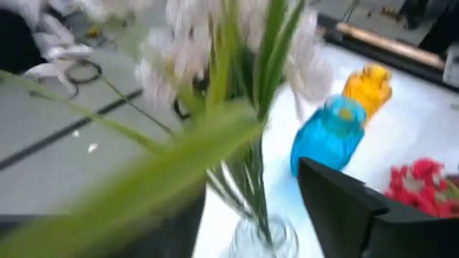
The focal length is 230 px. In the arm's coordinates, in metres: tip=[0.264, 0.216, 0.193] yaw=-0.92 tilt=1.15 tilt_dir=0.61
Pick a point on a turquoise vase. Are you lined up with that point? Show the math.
Turquoise vase: at (328, 136)
Going straight down, the gripper lands: below the picture
Gap right in the picture ≈ 0.113 m
Gap up in the picture ≈ 0.127 m
Picture right, in the arm's axes = (cos(yaw), sin(yaw)) = (cos(-0.92), sin(-0.92)) = (0.606, -0.796)
Picture up, in the arm's axes = (-sin(yaw), cos(yaw)) = (0.796, 0.606)
Move = gap right · picture right + gap up · picture up = 0.113 · (0.606, -0.796) + 0.127 · (0.796, 0.606) = (0.170, -0.013) m
New position = tip + move = (0.264, 0.216) + (0.170, -0.013) = (0.434, 0.203) m
Length of the move = √(0.170² + (-0.013)²) = 0.170 m
Lined up (within 0.02 m)? 0.170 ≥ 0.02, so no
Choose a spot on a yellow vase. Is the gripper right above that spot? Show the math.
Yellow vase: at (367, 88)
Going straight down, the gripper lands: below the picture
Gap right in the picture ≈ 0.231 m
Gap up in the picture ≈ 0.267 m
Picture right, in the arm's axes = (cos(yaw), sin(yaw)) = (cos(-0.92), sin(-0.92)) = (0.606, -0.796)
Picture up, in the arm's axes = (-sin(yaw), cos(yaw)) = (0.796, 0.606)
Move = gap right · picture right + gap up · picture up = 0.231 · (0.606, -0.796) + 0.267 · (0.796, 0.606) = (0.353, -0.022) m
New position = tip + move = (0.264, 0.216) + (0.353, -0.022) = (0.617, 0.194) m
Length of the move = √(0.353² + (-0.022)²) = 0.354 m
Lined up (within 0.02 m)? 0.354 ≥ 0.02, so no
